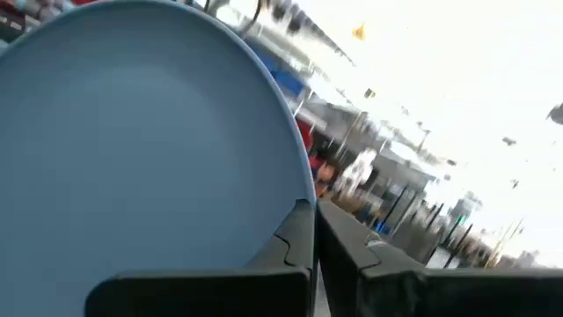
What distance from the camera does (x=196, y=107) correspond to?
144 mm

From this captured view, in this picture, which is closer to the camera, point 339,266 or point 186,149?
point 339,266

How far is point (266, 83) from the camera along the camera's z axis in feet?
0.433

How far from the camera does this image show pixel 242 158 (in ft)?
0.449

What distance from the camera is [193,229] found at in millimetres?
137

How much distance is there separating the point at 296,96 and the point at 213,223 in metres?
3.763

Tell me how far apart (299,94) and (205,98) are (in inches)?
147.66

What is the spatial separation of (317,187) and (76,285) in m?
3.135

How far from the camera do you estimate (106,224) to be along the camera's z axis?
0.467 feet

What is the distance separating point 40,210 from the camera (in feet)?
0.474

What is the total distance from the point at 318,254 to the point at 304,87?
151.04 inches

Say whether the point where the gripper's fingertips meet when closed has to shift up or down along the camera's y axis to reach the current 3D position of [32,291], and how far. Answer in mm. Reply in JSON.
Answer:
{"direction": "down", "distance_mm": 47}

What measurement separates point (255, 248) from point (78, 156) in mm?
106

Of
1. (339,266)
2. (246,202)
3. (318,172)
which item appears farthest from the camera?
(318,172)

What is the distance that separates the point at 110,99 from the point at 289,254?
137 millimetres

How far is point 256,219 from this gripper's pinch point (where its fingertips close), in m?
0.033

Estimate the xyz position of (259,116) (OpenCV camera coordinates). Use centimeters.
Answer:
(-1.1, -2.0, 13.4)

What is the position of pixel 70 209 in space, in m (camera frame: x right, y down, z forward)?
(-0.110, 0.026, 0.145)

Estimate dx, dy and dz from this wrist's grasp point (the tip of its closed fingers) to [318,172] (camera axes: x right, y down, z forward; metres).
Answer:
(0.393, 0.129, 3.048)

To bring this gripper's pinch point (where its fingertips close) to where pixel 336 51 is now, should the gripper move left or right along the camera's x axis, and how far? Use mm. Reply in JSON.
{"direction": "right", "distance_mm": 783}

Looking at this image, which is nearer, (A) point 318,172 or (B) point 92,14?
(B) point 92,14

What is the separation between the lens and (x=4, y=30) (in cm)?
175.9

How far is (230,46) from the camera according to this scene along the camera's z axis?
0.137 m

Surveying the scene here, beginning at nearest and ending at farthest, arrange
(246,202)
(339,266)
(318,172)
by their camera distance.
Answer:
(339,266) → (246,202) → (318,172)

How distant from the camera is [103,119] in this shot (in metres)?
0.148

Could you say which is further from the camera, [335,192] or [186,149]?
[335,192]

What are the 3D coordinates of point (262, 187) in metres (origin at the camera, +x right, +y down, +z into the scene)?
(-0.009, 0.013, 0.132)
